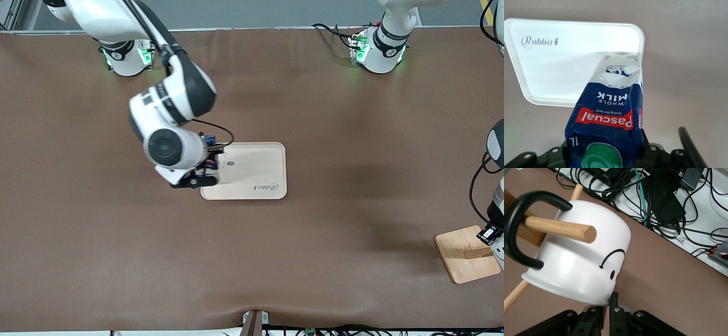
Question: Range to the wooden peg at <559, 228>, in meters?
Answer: about 0.073 meters

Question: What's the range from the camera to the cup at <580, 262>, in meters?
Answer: about 0.105 meters

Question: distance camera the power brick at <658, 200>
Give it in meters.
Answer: about 0.445 meters

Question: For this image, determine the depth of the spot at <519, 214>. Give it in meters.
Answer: about 0.082 meters

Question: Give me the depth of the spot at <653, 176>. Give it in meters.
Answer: about 0.459 meters

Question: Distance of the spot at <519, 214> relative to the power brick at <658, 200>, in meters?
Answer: about 0.439 meters

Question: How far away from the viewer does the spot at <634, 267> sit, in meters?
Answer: about 0.412 meters

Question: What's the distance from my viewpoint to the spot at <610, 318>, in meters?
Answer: about 0.110 meters

